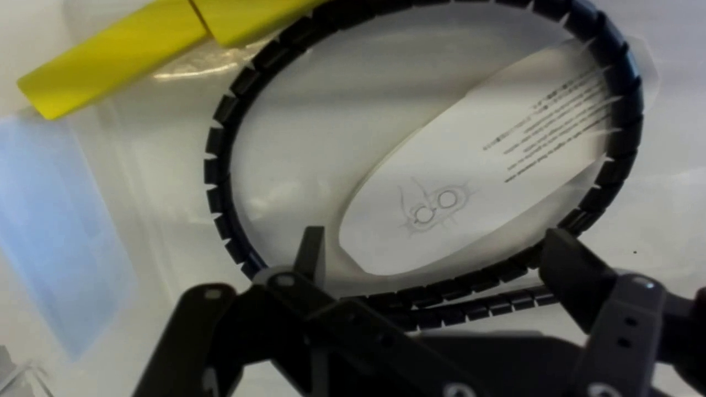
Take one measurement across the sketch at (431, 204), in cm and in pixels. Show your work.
True size ≈ 3.1 cm
Endpoints: (400, 207), (468, 202)
Size in the image = √((468 − 400)² + (207 − 202)²) = 68 px
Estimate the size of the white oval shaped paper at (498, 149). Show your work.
True size ≈ 13.0 cm
Endpoints: (348, 253), (602, 79)
Size in the image = √((602 − 348)² + (253 − 79)²) = 308 px
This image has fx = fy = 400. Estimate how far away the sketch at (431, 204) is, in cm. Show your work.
Distance from the camera = focal length × true size ÷ size in the image = 400 × 3.1 ÷ 68 = 18.2 cm
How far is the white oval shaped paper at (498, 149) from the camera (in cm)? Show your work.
Distance from the camera = focal length × true size ÷ size in the image = 400 × 13.0 ÷ 308 = 16.9 cm
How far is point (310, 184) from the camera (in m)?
0.18
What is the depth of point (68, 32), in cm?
14.7
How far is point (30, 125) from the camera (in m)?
0.13
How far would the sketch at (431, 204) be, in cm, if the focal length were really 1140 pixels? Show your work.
Distance from the camera = focal length × true size ÷ size in the image = 1140 × 3.1 ÷ 68 = 52.0 cm
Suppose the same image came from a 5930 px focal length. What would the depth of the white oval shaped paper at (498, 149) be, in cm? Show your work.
Distance from the camera = focal length × true size ÷ size in the image = 5930 × 13.0 ÷ 308 = 250.3 cm
